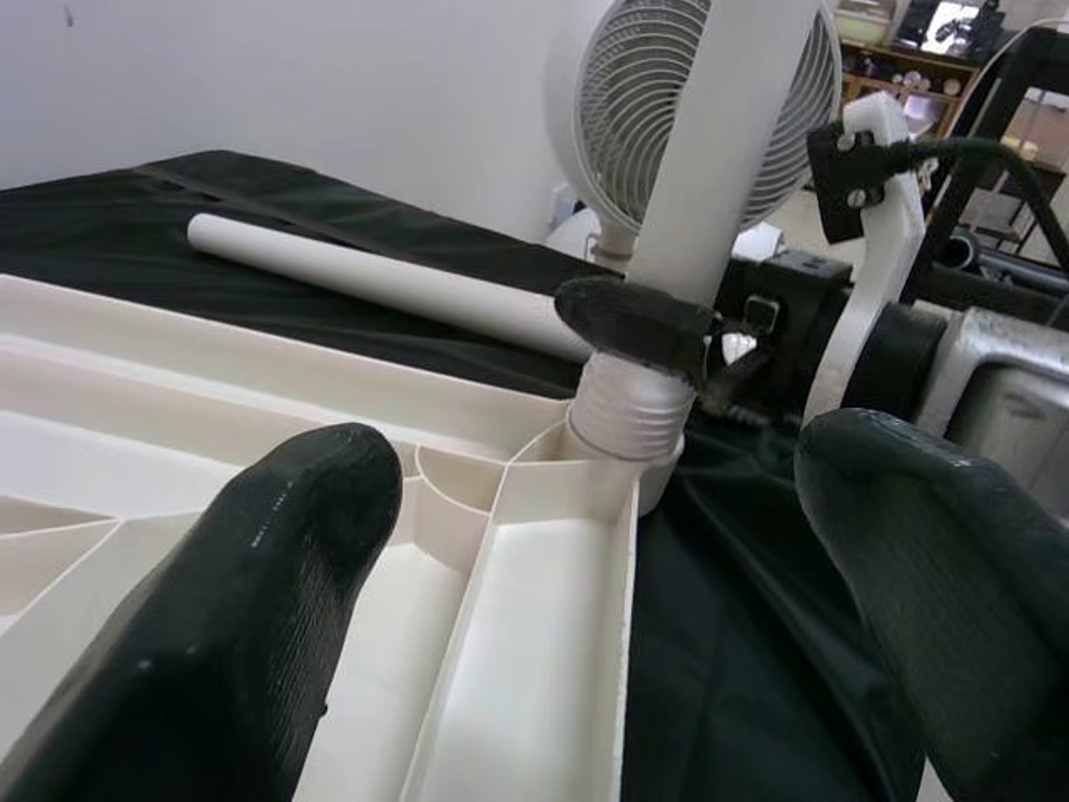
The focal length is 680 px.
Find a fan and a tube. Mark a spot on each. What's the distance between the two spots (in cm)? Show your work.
Fan: pixel (622, 62), depth ≈ 56.6 cm
Tube: pixel (503, 313), depth ≈ 39.6 cm
Offset in the image plane ≈ 24.7 cm
Depth offset = 56.6 - 39.6 = 17.0 cm
Distance = √(offset in the image plane² + depth offset²) = √(24.7² + 17.0²) = 30.0 cm
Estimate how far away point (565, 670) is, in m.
0.20
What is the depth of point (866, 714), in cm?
21.0
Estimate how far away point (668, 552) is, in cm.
26.0
